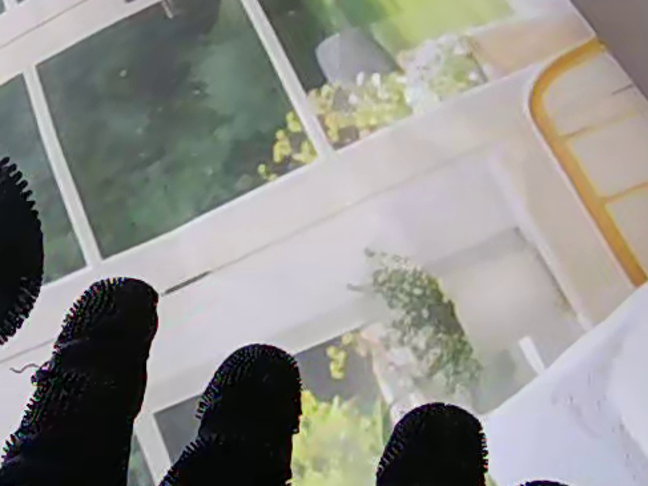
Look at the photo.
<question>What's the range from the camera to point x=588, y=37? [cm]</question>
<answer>55.7cm</answer>
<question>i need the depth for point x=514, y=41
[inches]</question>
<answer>22.1in</answer>
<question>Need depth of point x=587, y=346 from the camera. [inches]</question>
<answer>20.5in</answer>
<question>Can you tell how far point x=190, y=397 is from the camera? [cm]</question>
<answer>53.3cm</answer>
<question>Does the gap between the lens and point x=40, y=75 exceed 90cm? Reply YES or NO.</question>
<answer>NO</answer>
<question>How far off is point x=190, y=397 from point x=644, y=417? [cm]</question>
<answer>28.8cm</answer>
